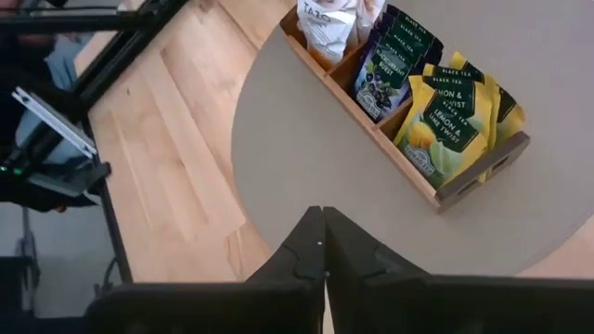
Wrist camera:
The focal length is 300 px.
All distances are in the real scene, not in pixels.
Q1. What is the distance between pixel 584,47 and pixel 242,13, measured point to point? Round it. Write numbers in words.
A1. Forty-one centimetres.

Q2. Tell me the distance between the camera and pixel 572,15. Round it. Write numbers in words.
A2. Twenty-six centimetres.

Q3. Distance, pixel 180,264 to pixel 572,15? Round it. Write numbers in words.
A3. Forty-eight centimetres.

